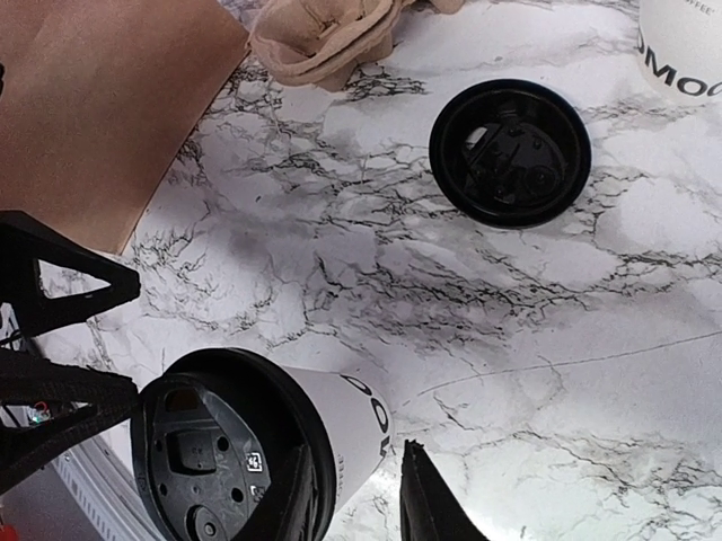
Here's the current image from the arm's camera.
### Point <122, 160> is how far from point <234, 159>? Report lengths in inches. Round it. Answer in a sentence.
They're about 4 inches apart.

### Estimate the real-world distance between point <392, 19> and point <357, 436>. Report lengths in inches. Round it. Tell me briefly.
Close to 9 inches.

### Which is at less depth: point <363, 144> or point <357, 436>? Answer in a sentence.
The nearer one is point <357, 436>.

